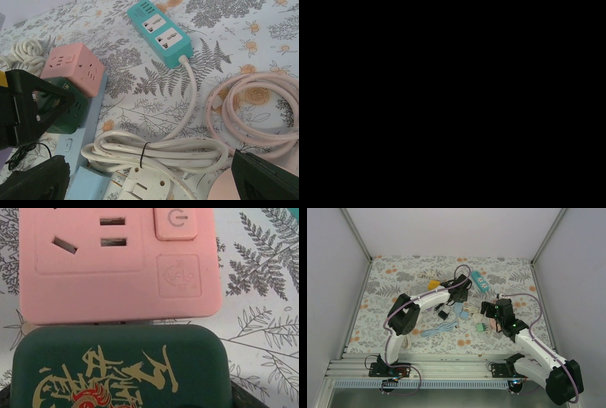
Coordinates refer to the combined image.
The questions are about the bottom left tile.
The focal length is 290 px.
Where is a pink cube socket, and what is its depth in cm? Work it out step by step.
Position in the image: (117, 232)
Edges: (19, 228), (213, 223)
Apparent size = sqrt((213 - 19)**2 + (228 - 223)**2) = 194 px
True size ~ 5.8 cm
Distance = focal length * true size / apparent size = 290 * 5.8 / 194 = 8.7 cm
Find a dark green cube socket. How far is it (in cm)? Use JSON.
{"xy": [121, 386], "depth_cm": 7.0}
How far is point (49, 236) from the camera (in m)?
0.08
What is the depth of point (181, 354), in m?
0.07
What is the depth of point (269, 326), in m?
0.18
